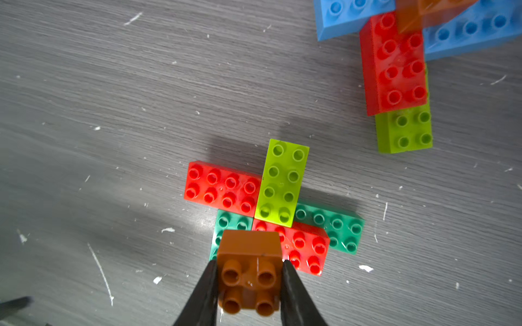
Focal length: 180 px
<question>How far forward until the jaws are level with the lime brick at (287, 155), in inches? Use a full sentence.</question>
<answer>Counting only the direction the gripper points, the lime brick at (287, 155) is ahead of the jaw tips by 2.8 in.</answer>
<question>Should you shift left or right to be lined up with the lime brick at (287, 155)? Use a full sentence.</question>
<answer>The side of the gripper that the lime brick at (287, 155) is on is the right.</answer>
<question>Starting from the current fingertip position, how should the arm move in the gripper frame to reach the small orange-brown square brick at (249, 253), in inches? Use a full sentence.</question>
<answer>Relative to the jaws and in their own frame, the small orange-brown square brick at (249, 253) is 0.1 in to the left, 0.6 in up and 0.2 in back.</answer>
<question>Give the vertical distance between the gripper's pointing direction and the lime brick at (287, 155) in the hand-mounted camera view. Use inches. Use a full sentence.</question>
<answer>To line the gripper up with the lime brick at (287, 155) in its own frame, it must move 1.1 in up.</answer>
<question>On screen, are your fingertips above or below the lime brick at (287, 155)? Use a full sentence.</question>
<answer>The fingertips appear below the lime brick at (287, 155) in the image.</answer>
